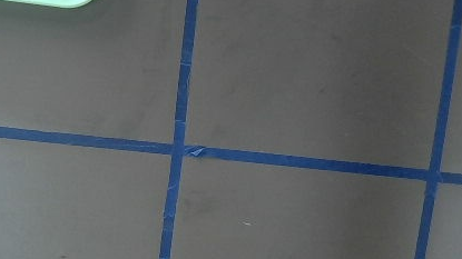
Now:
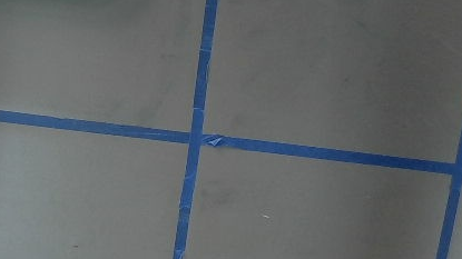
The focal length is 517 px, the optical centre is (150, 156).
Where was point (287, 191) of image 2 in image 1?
[268, 199]
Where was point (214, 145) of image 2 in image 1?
[195, 155]
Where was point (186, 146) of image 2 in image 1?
[169, 157]
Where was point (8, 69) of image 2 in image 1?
out of view
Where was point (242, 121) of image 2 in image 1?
[222, 132]
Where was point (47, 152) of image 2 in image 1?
[34, 165]
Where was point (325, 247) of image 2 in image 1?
[306, 253]
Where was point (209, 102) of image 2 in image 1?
[190, 114]
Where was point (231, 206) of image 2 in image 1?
[213, 214]
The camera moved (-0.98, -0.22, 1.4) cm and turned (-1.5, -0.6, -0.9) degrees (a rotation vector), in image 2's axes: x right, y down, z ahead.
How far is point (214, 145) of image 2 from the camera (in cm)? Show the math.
In image 1: (195, 155)
Lens distortion: small
With the camera's turn undone = (195, 155) rotated by (1.5, 0.6, 0.9) degrees = (201, 142)
Parallax in x = 201 − 214 = -13 px
Pixels from centre = 201 − 150 = 51 px
Depth = (focal length × move right − pixels from centre × move ahead) / parallax = (517 × (-0.98) − 51 × 1.4) / (-13) = (-506.66 − 71.4) / (-13) = -578.06 / (-13) = 44.5 cm
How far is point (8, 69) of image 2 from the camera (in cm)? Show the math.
In image 1: out of view, so can't triangulate
Depth by eye ≈ 44.0 cm
